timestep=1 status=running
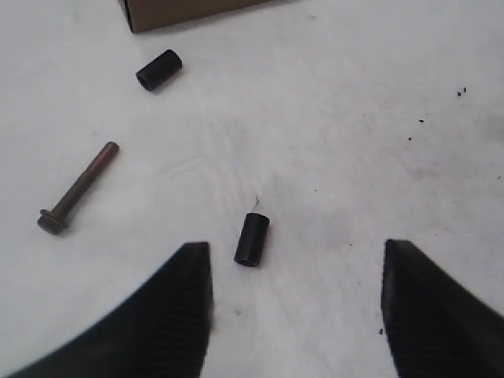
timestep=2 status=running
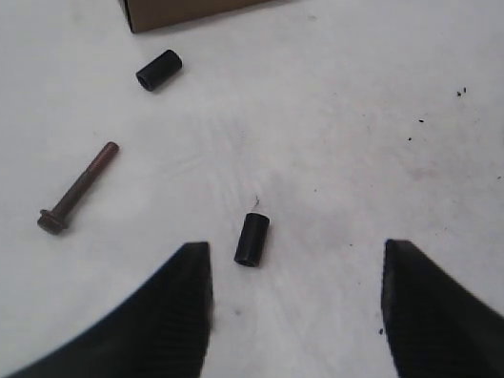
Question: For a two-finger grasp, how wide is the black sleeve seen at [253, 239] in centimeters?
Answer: Around 1.8 cm.

